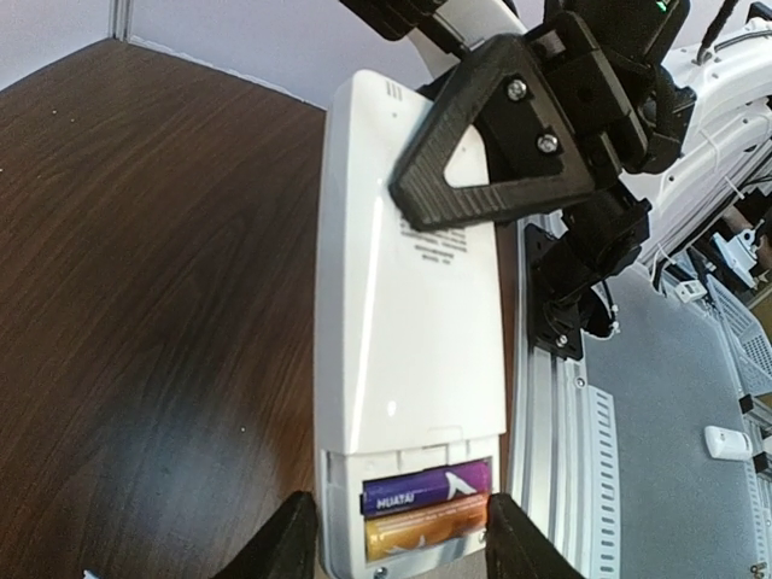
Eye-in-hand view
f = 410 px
Where's the purple battery at (446, 483) relative to you, gripper frame, all three ways? Use meters.

Right 0.011 metres, up 0.007 metres, forward 0.004 metres

How far does the orange battery at (432, 525) sit to either side of the jaws? Use meters.

Right 0.008 metres

